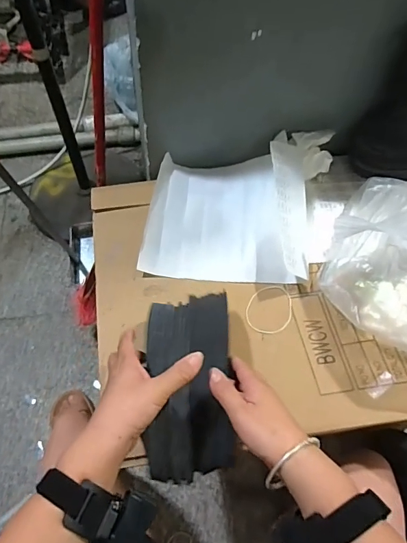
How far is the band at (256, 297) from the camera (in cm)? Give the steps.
Opposite edges: (269, 285), (269, 334)
True size ≈ 6.8 cm
Size in pixels = 334 − 285 = 49 px
Focal length ≈ 410 px
Distance = focal length × true size ÷ size in pixels = 410 × 6.8 ÷ 49 = 56.9 cm
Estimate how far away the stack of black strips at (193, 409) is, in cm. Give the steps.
Opposite edges: (188, 299), (192, 480)
True size ≈ 20.6 cm
Size in pixels = √((192 − 188)² + (480 − 299)²) = 181 px
Distance = focal length × true size ÷ size in pixels = 410 × 20.6 ÷ 181 = 46.7 cm
